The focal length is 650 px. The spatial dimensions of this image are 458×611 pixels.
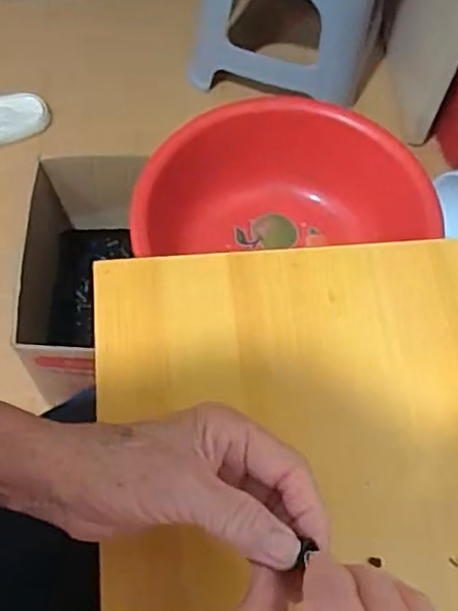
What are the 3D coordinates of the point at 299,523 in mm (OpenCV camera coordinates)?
(31, 97, 289)

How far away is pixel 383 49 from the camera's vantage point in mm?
1200

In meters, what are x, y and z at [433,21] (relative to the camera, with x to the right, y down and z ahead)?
(0.336, -0.468, 1.102)

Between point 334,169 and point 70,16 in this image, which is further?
point 70,16

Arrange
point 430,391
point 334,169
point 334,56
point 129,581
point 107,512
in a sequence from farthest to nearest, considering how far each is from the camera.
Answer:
1. point 334,56
2. point 334,169
3. point 430,391
4. point 129,581
5. point 107,512

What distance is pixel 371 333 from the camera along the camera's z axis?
432mm

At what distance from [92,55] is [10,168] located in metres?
0.31

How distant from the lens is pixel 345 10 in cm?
106.9

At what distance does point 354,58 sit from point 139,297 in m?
0.89

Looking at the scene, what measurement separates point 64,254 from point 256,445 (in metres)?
0.67

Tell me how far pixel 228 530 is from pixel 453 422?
196 millimetres

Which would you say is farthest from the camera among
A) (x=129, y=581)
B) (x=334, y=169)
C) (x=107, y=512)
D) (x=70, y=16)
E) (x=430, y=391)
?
(x=70, y=16)

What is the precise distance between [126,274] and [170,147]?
0.40 metres

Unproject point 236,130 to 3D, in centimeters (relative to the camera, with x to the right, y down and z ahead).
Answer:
(0.9, -21.8, 81.9)

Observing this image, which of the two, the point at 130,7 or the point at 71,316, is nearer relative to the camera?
the point at 71,316

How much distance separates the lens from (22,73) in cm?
124.4

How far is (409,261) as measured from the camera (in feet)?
1.51

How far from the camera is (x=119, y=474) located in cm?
27.7

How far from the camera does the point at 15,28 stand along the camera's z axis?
125.9 centimetres

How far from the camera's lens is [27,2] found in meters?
1.29

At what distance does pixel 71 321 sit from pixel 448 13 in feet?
2.54

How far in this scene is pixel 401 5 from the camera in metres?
1.14

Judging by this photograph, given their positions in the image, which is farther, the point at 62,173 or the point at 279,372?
the point at 62,173
